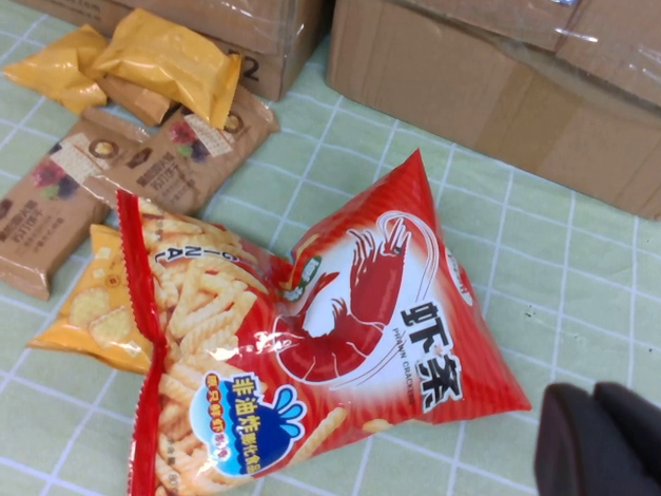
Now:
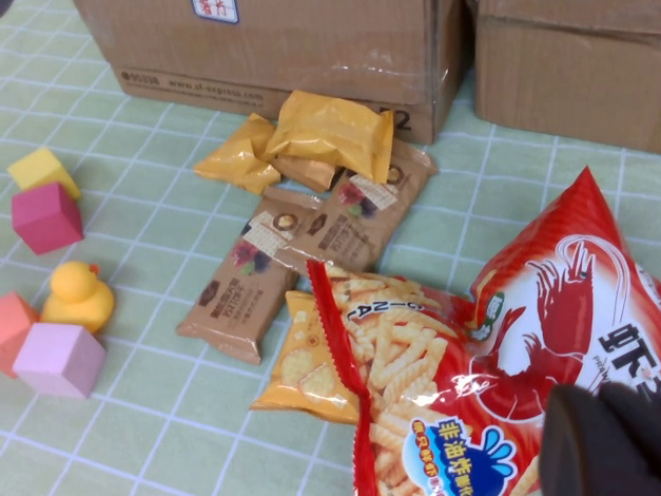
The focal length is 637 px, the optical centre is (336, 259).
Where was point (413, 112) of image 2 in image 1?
[263, 62]
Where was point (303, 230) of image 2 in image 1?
[122, 161]
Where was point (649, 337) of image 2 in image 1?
[446, 317]
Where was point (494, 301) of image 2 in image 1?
[311, 264]
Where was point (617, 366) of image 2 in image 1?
[413, 340]
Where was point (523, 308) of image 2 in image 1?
[336, 273]
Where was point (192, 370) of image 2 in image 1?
out of view
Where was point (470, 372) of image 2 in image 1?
[274, 329]
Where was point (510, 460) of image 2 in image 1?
[299, 421]
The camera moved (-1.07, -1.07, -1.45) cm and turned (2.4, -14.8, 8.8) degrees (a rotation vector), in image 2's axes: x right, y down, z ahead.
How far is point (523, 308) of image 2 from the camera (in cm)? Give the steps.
Match in image 1: (336, 273)
Lens distortion: small
Without the rotation = (336, 273) rotated by (-2.4, 14.8, -8.8) degrees = (508, 288)
Parallax in y = 288 - 308 = -20 px
Pixels from centre = 288 - 259 = 29 px
Depth = (focal length * move down - pixels from centre * move ahead) / parallax = (637 * (-1.07) - 29 * (-1.45)) / (-20) = (-681.59 - (-42.05)) / (-20) = -639.54 / (-20) = 32.0 cm
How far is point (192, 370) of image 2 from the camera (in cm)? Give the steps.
Match in image 1: out of view, so can't triangulate
Estimated depth ~ 42.2 cm
